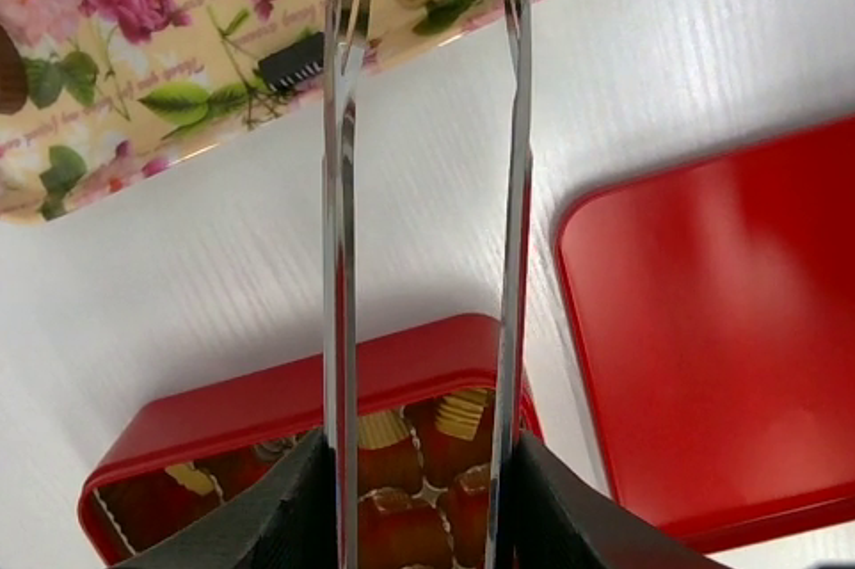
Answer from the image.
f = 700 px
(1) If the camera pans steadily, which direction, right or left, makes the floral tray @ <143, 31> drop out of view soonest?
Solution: right
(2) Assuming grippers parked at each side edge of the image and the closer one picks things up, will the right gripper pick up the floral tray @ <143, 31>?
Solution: no
